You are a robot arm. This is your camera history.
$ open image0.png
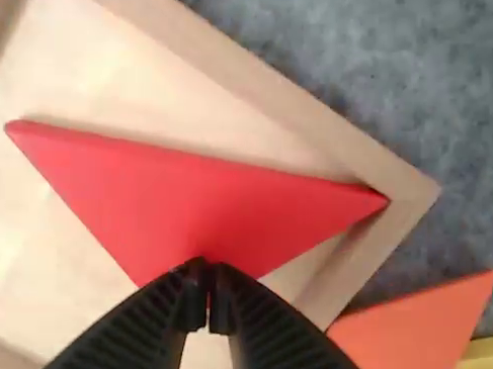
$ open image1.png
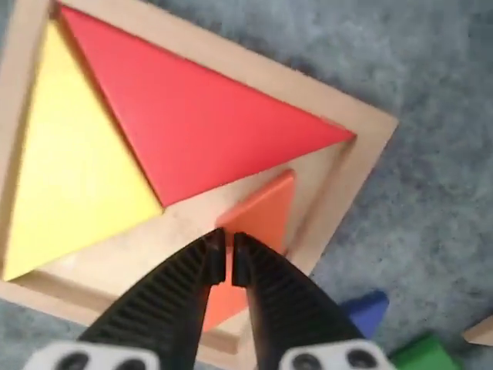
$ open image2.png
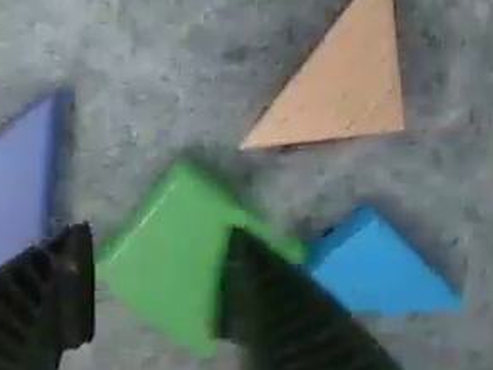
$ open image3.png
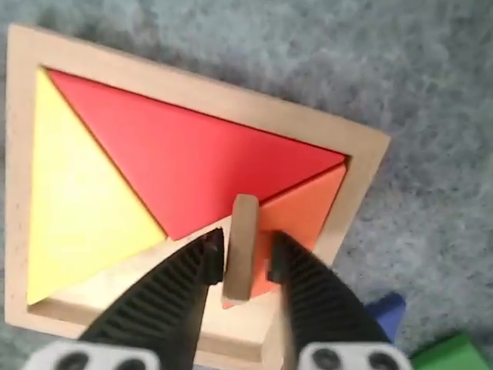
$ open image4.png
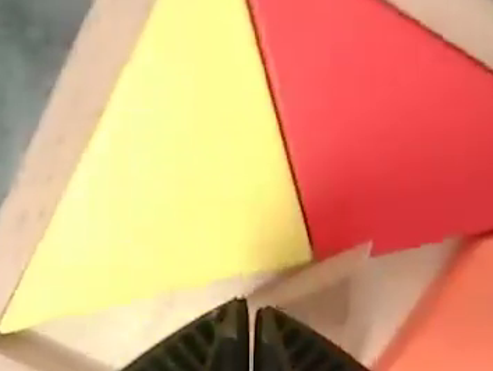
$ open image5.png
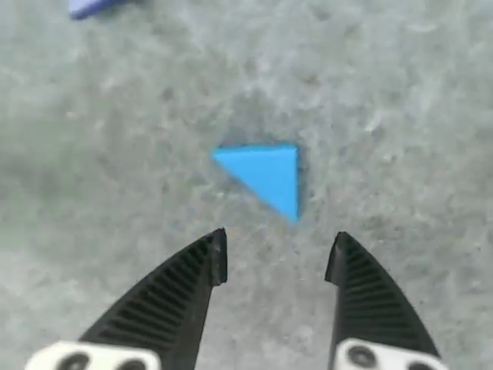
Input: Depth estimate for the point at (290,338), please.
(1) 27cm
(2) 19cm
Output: (2) 19cm
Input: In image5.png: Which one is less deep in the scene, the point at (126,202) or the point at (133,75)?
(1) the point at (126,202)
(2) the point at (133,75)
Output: (2) the point at (133,75)
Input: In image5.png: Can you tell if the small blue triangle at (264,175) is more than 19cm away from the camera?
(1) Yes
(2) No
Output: (2) No
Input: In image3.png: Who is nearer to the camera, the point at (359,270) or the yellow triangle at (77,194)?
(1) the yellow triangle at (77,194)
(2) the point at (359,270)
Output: (1) the yellow triangle at (77,194)
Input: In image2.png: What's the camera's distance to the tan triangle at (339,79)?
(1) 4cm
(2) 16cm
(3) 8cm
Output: (2) 16cm
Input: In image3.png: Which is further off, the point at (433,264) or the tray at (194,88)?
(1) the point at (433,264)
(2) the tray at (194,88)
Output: (1) the point at (433,264)
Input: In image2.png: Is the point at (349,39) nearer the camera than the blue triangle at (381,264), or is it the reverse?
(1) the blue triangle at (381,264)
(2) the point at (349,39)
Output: (2) the point at (349,39)
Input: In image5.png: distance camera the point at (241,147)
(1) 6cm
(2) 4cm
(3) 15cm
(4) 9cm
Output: (3) 15cm
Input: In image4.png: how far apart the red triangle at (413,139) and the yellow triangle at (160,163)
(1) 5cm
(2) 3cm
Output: (1) 5cm
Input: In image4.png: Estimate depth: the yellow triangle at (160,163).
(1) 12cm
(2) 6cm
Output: (1) 12cm
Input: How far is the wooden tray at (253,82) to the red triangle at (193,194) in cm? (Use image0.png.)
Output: 3cm
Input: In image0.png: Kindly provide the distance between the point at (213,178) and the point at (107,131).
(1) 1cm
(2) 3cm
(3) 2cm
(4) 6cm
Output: (2) 3cm
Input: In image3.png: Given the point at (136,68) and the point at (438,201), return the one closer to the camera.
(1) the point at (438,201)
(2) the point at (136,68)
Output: (2) the point at (136,68)
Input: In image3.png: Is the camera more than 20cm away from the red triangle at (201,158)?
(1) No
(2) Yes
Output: (1) No
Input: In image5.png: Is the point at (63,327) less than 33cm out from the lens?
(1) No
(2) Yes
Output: (2) Yes
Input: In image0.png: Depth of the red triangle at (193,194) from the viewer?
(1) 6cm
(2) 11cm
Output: (2) 11cm
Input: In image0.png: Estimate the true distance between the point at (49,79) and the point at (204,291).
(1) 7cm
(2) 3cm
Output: (1) 7cm
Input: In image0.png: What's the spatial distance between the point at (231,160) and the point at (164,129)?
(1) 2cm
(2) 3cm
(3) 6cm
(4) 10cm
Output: (1) 2cm
